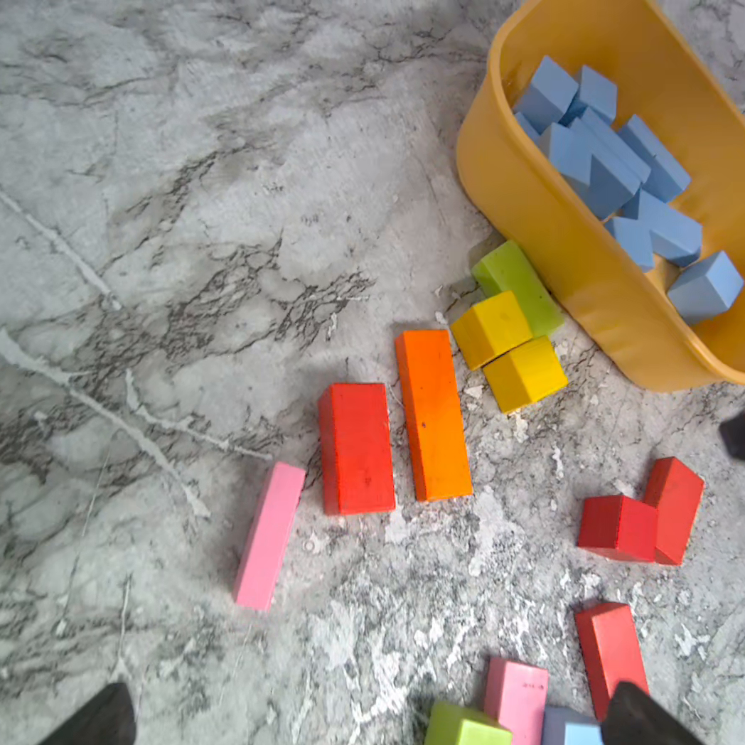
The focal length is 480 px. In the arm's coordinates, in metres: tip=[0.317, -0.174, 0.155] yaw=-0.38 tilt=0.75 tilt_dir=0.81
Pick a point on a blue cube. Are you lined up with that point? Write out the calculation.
Blue cube: at (709, 286)
Spot straight below the gripper: (263, 612)
Error right in the picture ≈ 0.281 m
Error up in the picture ≈ 0.188 m
Picture right, in the arm's axes = (cos(yaw), sin(yaw)) = (cos(-0.38), sin(-0.38)) = (0.929, -0.371)
Picture up, in the arm's axes = (-sin(yaw), cos(yaw)) = (0.371, 0.929)
Move = error right × picture right + error up × picture up = 0.281 × (0.929, -0.371) + 0.188 × (0.371, 0.929) = (0.331, 0.070) m
New position = tip + move = (0.317, -0.174) + (0.331, 0.070) = (0.648, -0.104) m
Distance to move = √(0.331² + 0.070²) = 0.338 m
Lined up (within 0.02 m)? 0.338 ≥ 0.02, so no
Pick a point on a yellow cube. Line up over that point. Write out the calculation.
Yellow cube: at (490, 330)
Spot straight below the gripper: (263, 612)
Error right in the picture ≈ 0.112 m
Error up in the picture ≈ 0.135 m
Picture right, in the arm's axes = (cos(yaw), sin(yaw)) = (cos(-0.38), sin(-0.38)) = (0.929, -0.371)
Picture up, in the arm's axes = (-sin(yaw), cos(yaw)) = (0.371, 0.929)
Move = error right × picture right + error up × picture up = 0.112 × (0.929, -0.371) + 0.135 × (0.371, 0.929) = (0.154, 0.084) m
New position = tip + move = (0.317, -0.174) + (0.154, 0.084) = (0.471, -0.090) m
Distance to move = √(0.154² + 0.084²) = 0.175 m
Already lined up (within 0.02 m)? 0.175 ≥ 0.02, so no
